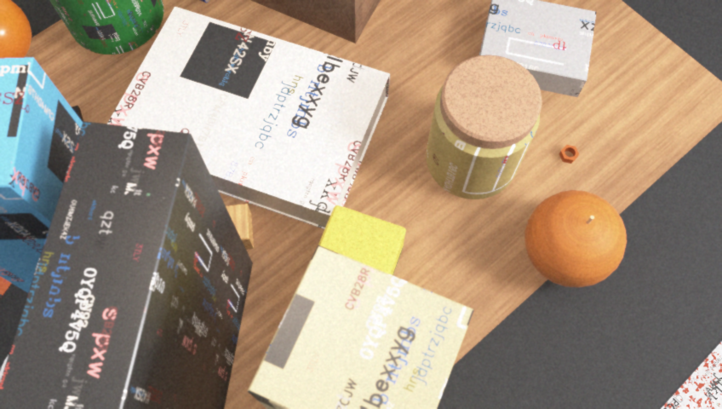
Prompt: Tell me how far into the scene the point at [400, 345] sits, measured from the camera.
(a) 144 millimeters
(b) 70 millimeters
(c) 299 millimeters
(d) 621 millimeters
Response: c

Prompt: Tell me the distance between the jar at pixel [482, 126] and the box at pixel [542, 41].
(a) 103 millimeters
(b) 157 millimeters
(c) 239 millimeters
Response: b

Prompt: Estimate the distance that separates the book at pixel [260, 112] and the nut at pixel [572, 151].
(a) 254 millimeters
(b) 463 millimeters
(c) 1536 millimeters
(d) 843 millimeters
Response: a

